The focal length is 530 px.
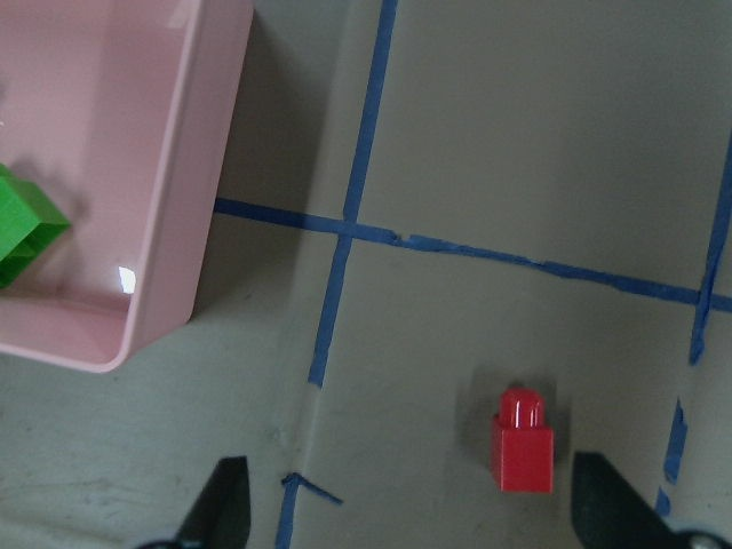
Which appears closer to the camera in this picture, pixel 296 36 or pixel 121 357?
pixel 121 357

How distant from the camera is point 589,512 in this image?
0.440 feet

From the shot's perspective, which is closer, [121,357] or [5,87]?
[121,357]

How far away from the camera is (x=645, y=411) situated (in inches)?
13.44

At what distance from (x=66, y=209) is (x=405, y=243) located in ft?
0.742

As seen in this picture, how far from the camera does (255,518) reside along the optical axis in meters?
0.351

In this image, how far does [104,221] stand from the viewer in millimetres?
350

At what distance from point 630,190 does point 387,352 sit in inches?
7.42

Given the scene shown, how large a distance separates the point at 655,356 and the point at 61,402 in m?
0.395

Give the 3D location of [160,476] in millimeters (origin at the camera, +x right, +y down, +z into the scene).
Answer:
(-142, 138, 353)

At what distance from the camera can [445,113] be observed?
0.342 m

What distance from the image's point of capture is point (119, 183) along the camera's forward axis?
0.349 m

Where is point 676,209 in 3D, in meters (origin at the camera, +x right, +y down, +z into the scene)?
(0.194, -0.039, 0.338)

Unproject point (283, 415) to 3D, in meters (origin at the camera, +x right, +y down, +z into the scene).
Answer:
(-0.059, 0.096, 0.350)

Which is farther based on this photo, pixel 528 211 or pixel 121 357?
pixel 528 211

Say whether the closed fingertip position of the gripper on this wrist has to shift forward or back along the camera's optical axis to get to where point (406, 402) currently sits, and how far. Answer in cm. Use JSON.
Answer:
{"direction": "forward", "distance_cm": 18.7}

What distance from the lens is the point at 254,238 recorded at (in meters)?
0.348

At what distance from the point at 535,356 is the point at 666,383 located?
8.6 cm

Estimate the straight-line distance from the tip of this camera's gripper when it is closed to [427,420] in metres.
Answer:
0.192

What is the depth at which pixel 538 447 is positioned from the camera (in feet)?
1.028

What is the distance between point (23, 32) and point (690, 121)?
44.0cm

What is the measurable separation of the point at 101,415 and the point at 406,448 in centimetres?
20.6

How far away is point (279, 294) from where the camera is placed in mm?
348

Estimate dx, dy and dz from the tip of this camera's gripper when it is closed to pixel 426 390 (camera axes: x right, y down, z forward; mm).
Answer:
(24, 18, 186)

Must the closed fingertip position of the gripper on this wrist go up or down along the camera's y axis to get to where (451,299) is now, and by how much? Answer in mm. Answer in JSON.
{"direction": "up", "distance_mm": 42}
